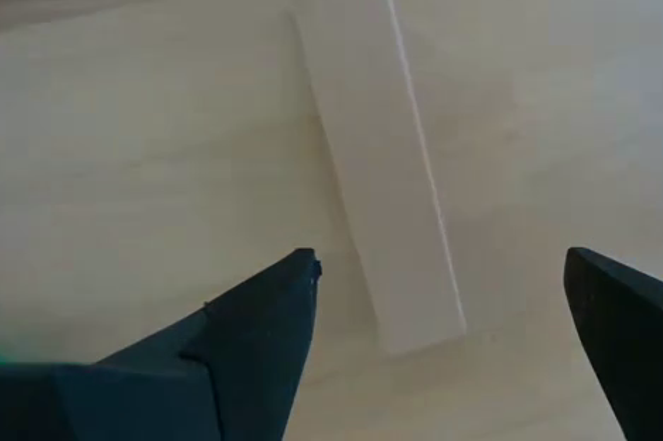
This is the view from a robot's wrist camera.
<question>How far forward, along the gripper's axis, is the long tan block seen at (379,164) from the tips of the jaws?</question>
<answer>0.058 m</answer>
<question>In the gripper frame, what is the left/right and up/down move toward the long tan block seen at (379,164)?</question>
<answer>0.015 m left, 0.009 m up</answer>
